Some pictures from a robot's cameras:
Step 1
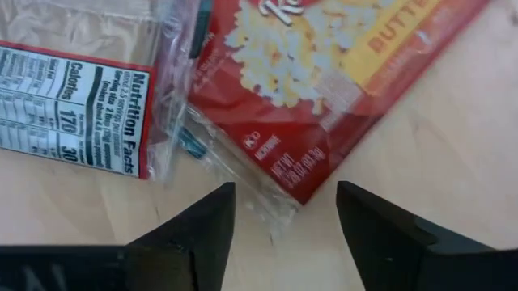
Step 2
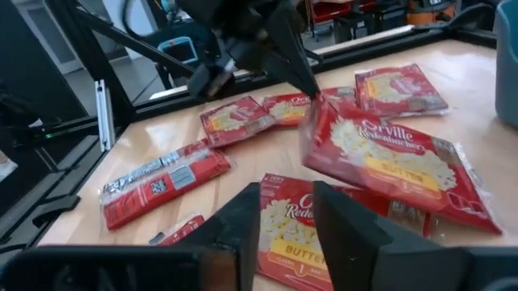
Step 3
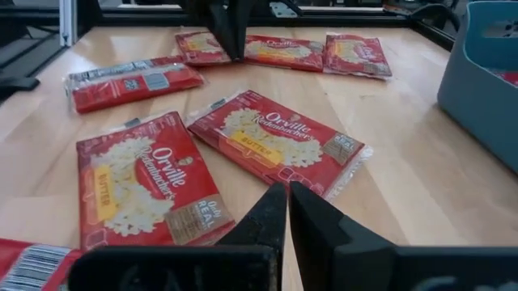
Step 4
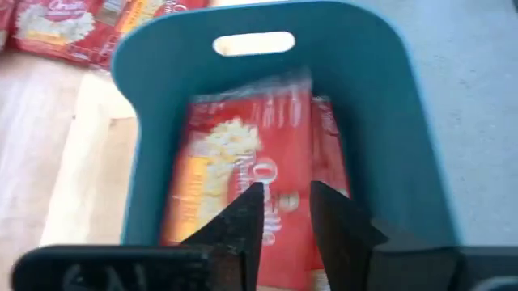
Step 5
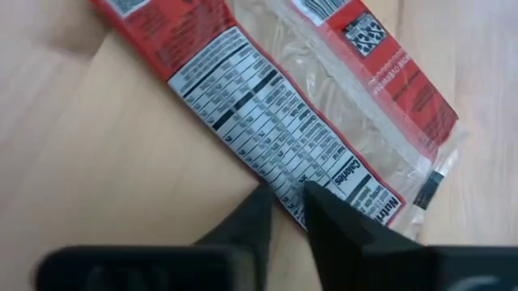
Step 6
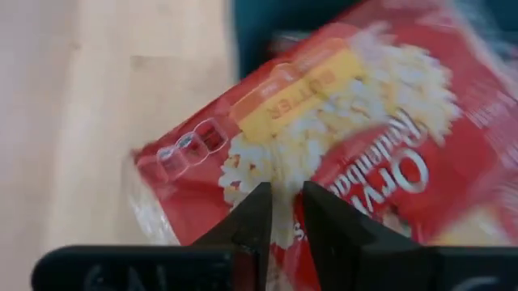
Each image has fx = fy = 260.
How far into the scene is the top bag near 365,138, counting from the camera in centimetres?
10.6
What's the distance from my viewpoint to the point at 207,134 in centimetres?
10.7
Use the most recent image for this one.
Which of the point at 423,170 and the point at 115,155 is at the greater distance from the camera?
point at 115,155
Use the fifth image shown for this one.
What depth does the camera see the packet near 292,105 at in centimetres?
10.2
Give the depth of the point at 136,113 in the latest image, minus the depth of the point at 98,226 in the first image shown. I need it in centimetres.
8.0
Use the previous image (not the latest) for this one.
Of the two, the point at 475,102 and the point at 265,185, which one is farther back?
point at 475,102
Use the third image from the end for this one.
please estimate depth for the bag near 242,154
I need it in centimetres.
18.9
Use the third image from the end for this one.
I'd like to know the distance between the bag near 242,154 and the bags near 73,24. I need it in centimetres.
31.0
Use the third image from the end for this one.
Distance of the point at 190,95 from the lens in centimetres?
22.0
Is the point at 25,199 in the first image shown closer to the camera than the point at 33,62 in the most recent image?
yes
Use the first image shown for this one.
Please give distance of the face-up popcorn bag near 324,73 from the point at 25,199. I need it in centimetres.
13.7
